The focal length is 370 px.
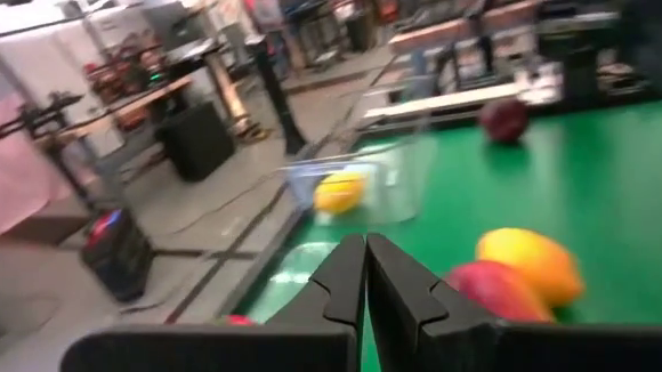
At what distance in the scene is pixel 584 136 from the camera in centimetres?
48.3

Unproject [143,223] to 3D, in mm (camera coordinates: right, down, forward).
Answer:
(-1533, 302, 3015)

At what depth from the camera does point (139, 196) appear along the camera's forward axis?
3593 mm

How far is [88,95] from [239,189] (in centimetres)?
193.5

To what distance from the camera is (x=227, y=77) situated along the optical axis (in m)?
4.309

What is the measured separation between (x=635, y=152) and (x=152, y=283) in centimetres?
232.0

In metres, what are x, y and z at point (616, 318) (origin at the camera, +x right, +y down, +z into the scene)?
(0.210, 0.098, 0.266)

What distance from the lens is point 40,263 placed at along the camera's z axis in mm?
2999

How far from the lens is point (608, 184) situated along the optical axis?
15.32 inches

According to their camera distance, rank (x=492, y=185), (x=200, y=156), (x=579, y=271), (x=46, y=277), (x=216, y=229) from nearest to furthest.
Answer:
(x=579, y=271), (x=492, y=185), (x=216, y=229), (x=46, y=277), (x=200, y=156)

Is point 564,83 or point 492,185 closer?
point 492,185

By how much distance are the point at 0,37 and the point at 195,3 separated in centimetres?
183.9

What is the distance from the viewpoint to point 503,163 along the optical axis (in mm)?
493

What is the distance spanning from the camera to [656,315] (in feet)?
0.848

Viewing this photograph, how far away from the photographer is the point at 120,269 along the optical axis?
2.006m

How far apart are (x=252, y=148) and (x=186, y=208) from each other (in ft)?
3.429

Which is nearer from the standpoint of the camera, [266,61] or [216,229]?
[216,229]

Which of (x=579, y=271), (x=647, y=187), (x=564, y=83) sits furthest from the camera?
(x=564, y=83)

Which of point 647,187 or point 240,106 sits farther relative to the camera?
point 240,106

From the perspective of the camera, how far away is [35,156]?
3.857m

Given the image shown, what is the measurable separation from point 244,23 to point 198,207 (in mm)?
2910

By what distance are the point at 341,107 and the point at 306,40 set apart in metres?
2.030

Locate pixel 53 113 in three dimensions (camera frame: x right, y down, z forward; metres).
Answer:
(-2.362, -0.617, 3.129)
